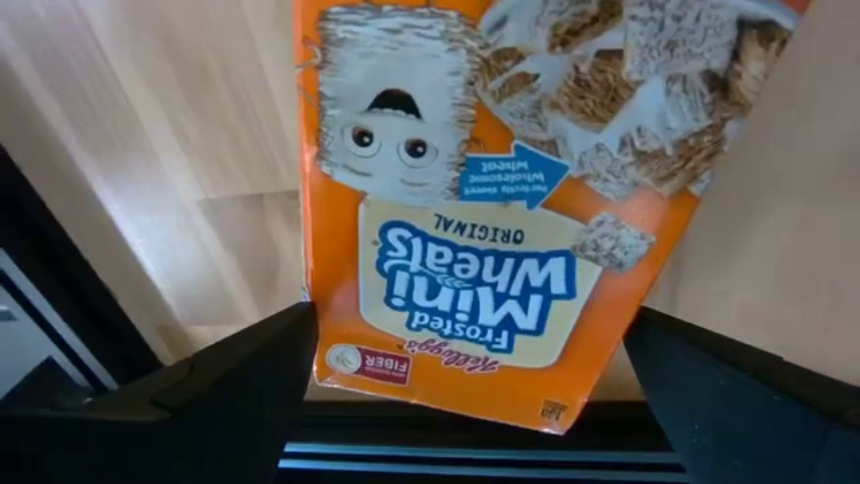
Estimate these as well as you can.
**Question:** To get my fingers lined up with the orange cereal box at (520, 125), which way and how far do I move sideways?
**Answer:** right: 0.4 centimeters

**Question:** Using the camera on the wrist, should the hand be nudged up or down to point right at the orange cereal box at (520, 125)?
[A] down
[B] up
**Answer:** B

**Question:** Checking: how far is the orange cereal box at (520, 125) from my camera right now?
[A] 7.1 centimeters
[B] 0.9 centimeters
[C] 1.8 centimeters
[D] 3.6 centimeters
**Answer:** A

